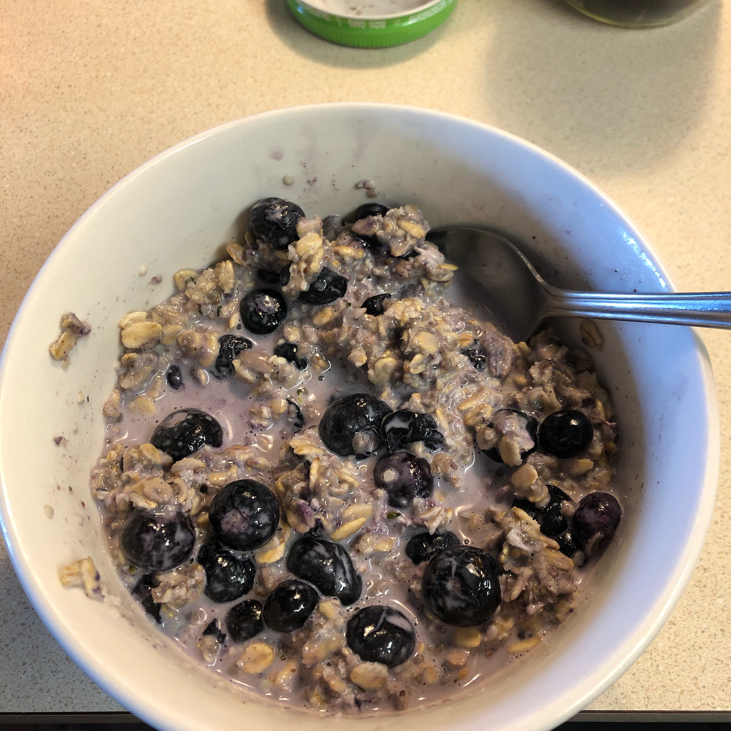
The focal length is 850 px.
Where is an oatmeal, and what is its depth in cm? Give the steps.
Pixel: (348, 466)
Edges: (124, 356), (580, 584)
Apparent span = sqrt((580 - 124)^2 + (584 - 356)^2) = 510 px
Physical span ≈ 10.9 cm
Distance = focal length * physical span / apparent span = 850 * 10.9 / 510 = 18.2 cm
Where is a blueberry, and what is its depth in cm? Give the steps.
Pixel: (461, 586)
Edges: (449, 548), (474, 626)
Apparent span = sqrt((474 - 449)^2 + (626 - 548)^2) = 82 px
Physical span ≈ 1.6 cm
Distance = focal length * physical span / apparent span = 850 * 1.6 / 82 = 16.6 cm
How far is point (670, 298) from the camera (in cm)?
16.8
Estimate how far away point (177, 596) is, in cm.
16.6
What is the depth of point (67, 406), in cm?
17.3
